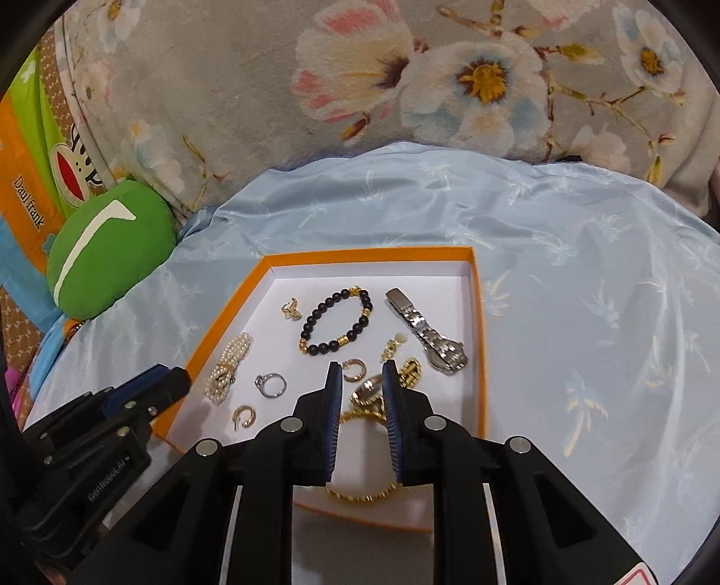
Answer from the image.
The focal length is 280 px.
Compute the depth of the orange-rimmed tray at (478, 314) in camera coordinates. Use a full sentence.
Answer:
The depth of the orange-rimmed tray at (478, 314) is 17.2 centimeters.
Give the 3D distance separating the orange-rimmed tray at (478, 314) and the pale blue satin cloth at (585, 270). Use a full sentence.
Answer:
The orange-rimmed tray at (478, 314) and the pale blue satin cloth at (585, 270) sit about 14.2 centimeters from each other.
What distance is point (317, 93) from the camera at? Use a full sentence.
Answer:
As far as I can tell, point (317, 93) is 30.3 centimeters from the camera.
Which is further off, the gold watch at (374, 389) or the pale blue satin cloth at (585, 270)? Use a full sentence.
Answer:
Between the gold watch at (374, 389) and the pale blue satin cloth at (585, 270), the one lying at greater depth is the pale blue satin cloth.
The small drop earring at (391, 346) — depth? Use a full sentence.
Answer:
Looking through the camera, the small drop earring at (391, 346) is about 19.7 centimeters away.
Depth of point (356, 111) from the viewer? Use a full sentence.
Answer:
The depth at point (356, 111) is 32.4 centimeters.
